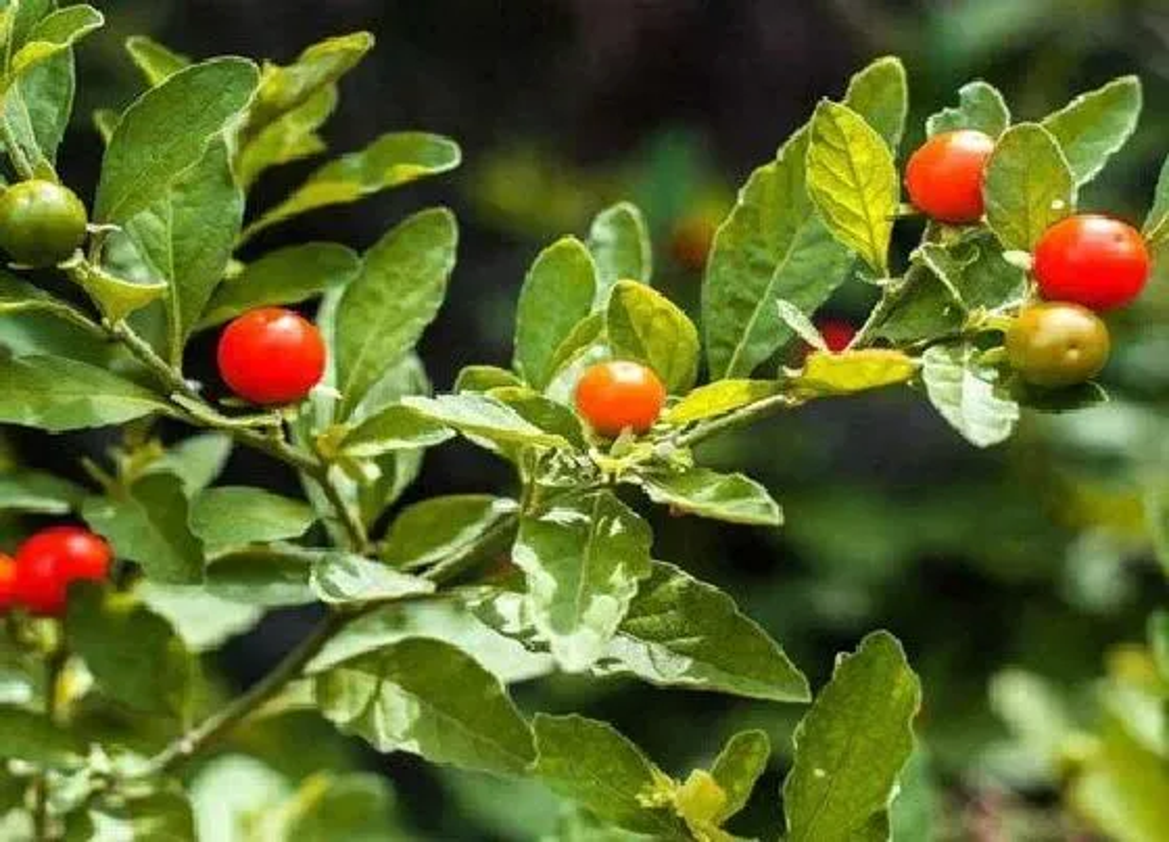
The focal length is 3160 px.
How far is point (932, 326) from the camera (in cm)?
38.4
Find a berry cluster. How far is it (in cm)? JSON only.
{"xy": [1057, 266], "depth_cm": 36.7}
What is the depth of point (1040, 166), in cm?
37.1
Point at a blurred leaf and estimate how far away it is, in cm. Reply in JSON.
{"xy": [767, 266], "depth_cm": 40.5}
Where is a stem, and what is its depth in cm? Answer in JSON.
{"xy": [249, 698], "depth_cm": 44.3}
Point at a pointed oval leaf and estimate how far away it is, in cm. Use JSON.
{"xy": [428, 707], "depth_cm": 41.3}
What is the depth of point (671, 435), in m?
0.381
